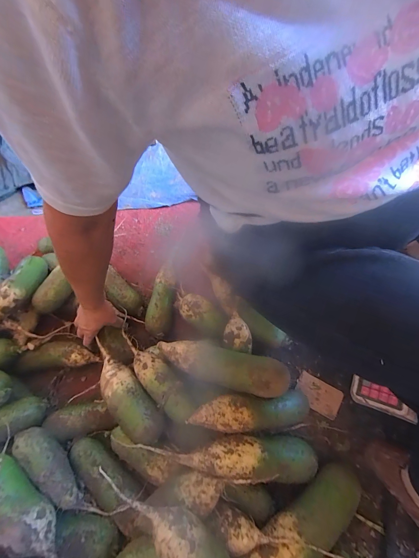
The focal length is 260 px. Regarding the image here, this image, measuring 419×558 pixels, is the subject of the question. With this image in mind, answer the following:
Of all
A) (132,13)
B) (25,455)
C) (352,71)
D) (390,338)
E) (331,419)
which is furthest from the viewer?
(331,419)

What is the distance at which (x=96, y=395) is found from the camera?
580 millimetres

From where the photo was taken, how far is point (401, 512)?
1.547 feet

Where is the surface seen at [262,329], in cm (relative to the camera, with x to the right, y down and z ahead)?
(11.6, 11.2, 56.5)

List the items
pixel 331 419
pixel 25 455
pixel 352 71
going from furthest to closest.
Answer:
pixel 331 419 > pixel 25 455 > pixel 352 71

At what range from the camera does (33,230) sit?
807 millimetres

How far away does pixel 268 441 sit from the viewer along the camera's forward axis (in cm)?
45.2

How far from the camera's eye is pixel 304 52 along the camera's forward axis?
0.139 m

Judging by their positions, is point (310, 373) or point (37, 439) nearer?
point (37, 439)

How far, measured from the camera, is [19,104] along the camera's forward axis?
0.164m

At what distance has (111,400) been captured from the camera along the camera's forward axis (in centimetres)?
45.9

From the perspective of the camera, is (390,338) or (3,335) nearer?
(390,338)

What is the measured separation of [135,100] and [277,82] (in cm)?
8.5

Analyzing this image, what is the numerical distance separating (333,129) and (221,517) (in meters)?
0.527

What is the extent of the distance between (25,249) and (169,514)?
768mm

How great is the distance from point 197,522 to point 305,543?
0.548 ft

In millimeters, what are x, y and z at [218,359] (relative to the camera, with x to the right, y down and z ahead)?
(16, 149, 474)

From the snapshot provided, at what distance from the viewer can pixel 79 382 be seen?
58.6cm

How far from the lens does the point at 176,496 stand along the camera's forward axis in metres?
0.409

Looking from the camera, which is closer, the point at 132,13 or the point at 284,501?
the point at 132,13

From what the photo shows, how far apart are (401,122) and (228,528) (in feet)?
1.764

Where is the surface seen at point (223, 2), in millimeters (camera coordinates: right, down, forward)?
(7, -134, 125)

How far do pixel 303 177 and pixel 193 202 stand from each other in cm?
59.4
